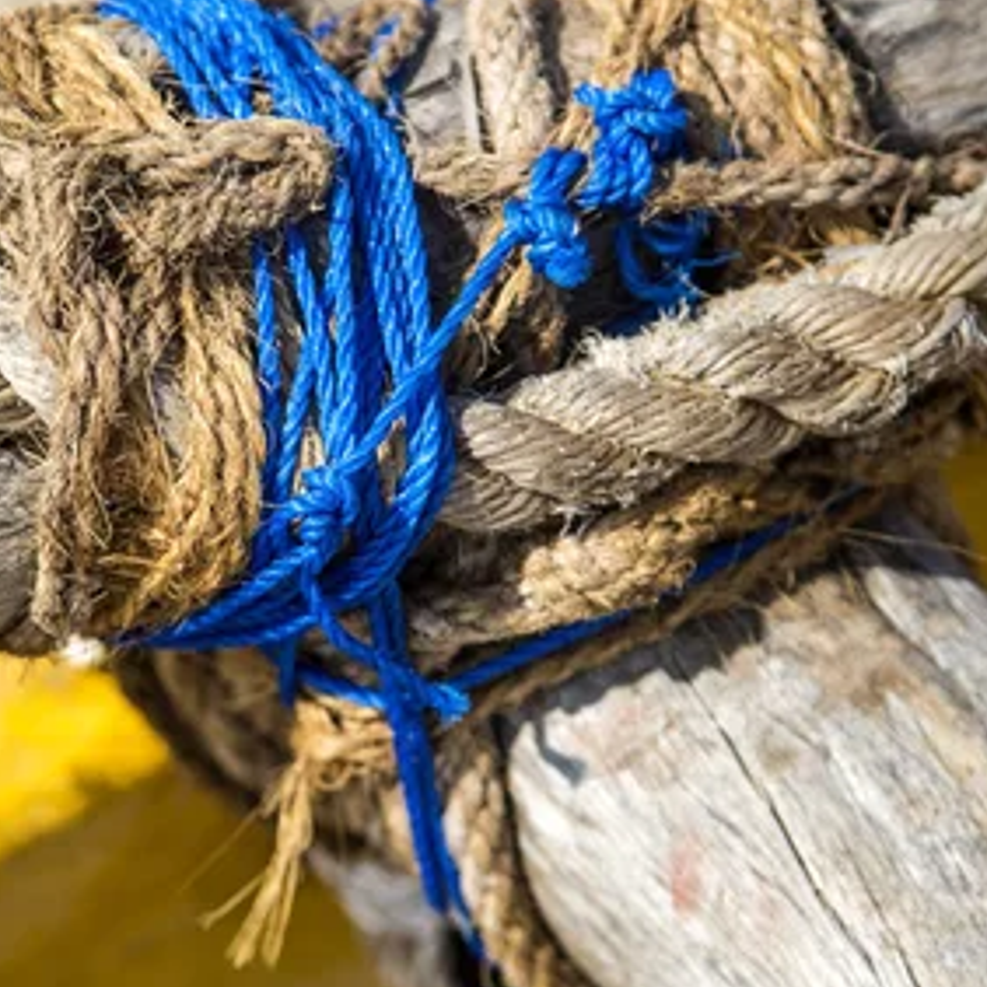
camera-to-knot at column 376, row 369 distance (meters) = 0.711
